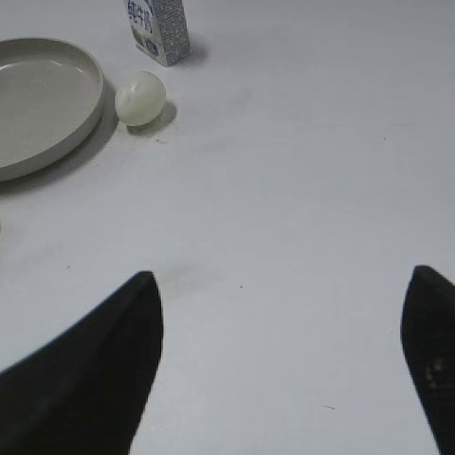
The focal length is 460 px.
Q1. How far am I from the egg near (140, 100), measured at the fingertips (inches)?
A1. Around 15.1 inches to the egg near (140, 100).

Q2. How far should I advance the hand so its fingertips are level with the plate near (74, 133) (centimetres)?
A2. I'd say 34.0 centimetres.

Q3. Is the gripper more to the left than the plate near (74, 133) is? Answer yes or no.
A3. No

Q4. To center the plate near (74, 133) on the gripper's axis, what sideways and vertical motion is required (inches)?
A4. You'd move 7.6 inches to the left and 1.7 inches down.

